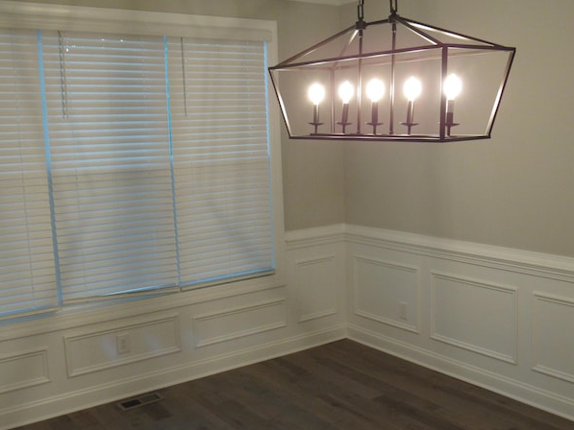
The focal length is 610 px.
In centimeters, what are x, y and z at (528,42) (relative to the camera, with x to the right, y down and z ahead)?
(131, -93, 330)

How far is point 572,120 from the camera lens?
3.15m

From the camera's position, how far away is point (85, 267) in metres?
3.59

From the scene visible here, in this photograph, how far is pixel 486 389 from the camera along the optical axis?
12.3 feet

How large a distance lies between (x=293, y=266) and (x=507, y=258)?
154 centimetres

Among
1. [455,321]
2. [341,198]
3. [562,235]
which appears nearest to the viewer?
[562,235]

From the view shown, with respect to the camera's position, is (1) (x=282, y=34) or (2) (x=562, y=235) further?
(1) (x=282, y=34)

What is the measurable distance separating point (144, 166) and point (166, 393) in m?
1.44

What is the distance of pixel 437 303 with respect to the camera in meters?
4.02

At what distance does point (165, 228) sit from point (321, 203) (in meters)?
1.25

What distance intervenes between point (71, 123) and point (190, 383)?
1.81 meters

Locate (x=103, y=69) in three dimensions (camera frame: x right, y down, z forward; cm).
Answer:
(-106, -84, 354)

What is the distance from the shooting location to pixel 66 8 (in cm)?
338

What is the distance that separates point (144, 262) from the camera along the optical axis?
12.5 feet

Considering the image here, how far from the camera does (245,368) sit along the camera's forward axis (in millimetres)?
4246

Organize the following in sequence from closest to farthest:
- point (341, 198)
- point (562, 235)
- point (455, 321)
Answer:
point (562, 235)
point (455, 321)
point (341, 198)

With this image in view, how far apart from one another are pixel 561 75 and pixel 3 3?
2.94 metres

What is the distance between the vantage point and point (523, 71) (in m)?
3.34

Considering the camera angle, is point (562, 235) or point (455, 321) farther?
point (455, 321)

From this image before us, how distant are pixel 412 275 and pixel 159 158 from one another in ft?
6.11

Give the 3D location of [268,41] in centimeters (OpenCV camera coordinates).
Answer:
(-12, -117, 413)

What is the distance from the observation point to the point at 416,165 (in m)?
4.05
